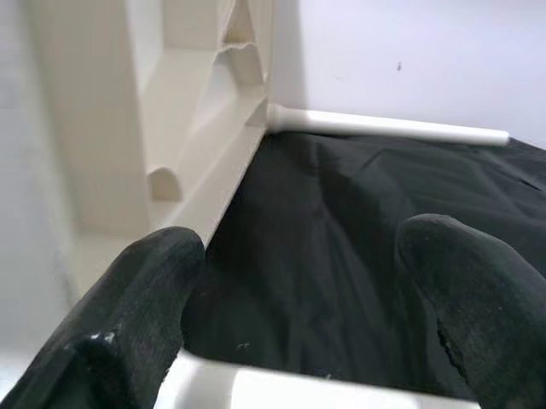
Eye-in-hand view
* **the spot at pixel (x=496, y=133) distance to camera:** 58.0 centimetres
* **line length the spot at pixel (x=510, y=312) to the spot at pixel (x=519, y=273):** 0.8 centimetres
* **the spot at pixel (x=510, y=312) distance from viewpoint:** 6.1 centimetres
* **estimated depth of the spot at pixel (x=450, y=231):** 8.1 centimetres
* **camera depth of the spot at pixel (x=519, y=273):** 6.4 centimetres
